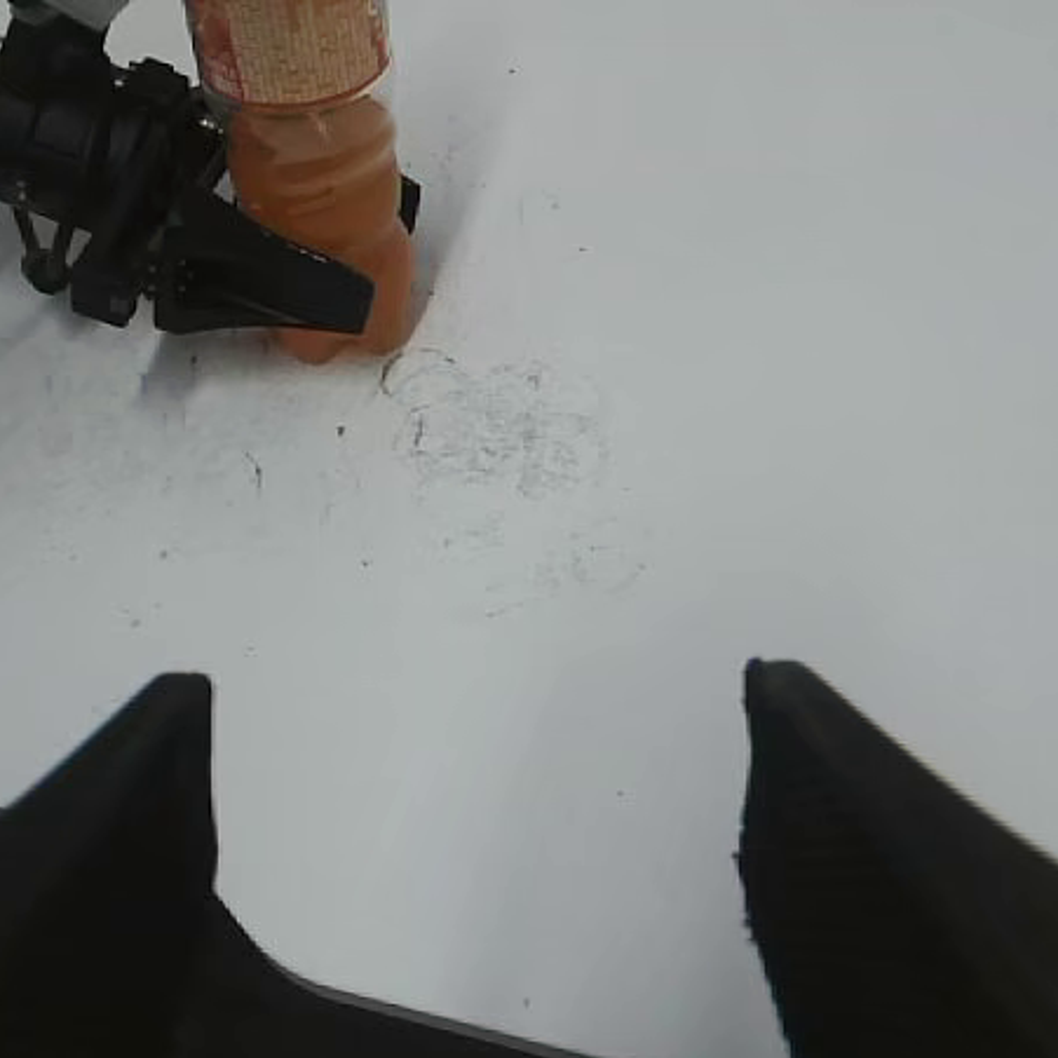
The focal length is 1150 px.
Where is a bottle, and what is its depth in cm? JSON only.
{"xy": [294, 71], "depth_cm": 32.3}
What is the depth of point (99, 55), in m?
0.38
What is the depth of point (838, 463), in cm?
40.6
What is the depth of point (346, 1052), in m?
0.30
